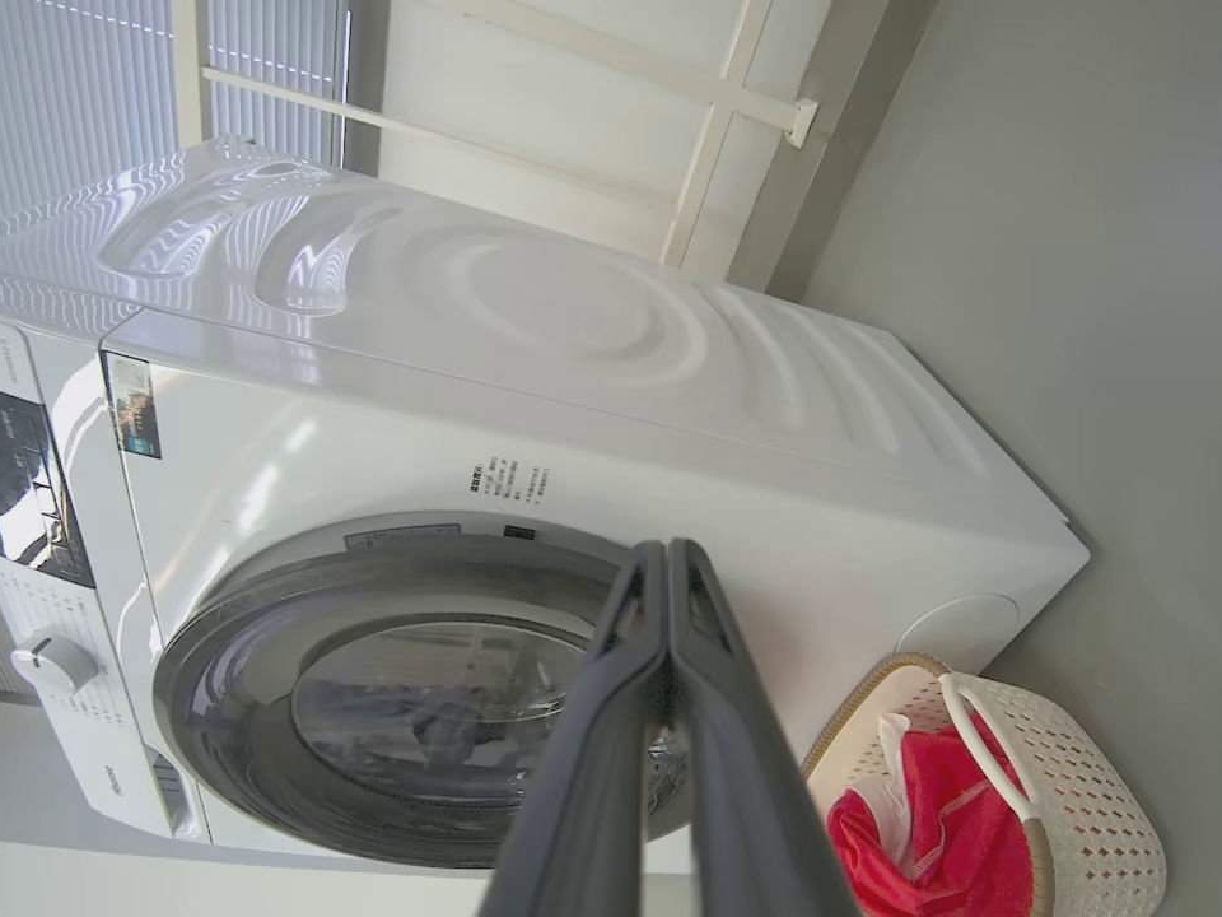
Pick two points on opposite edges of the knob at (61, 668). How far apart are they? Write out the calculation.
Real size ≈ 5.6 cm
Endpoints: (25, 640), (83, 685)
Size in pixels = √((83 − 25)² + (685 − 640)²) = 73 px
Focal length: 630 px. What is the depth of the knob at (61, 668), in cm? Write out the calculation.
Depth = focal length × real size / size in pixels = 630 × 5.6 / 73 = 48.3 cm
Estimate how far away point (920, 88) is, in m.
1.015
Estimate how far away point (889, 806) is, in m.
0.542
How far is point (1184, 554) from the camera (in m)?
0.484
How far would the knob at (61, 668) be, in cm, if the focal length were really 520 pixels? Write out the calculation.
Depth = focal length × real size / size in pixels = 520 × 5.6 / 73 = 39.9 cm
